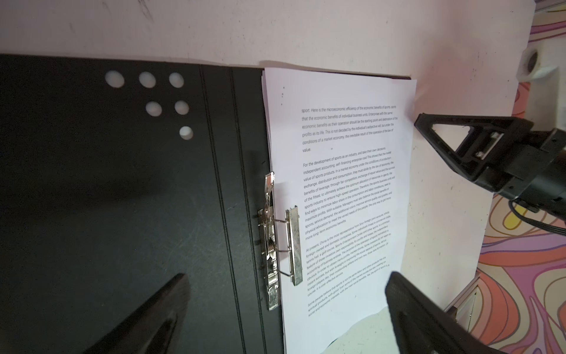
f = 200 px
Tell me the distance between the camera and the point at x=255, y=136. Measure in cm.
15.5 centimetres
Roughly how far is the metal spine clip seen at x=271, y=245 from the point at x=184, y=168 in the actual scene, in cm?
9.2 centimetres
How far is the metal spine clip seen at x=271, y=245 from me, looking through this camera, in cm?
17.2 centimetres
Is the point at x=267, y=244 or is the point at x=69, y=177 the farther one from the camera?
the point at x=267, y=244
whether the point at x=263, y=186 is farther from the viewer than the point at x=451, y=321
yes
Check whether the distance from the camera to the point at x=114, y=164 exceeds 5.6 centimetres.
yes
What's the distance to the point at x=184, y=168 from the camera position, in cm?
13.2 centimetres
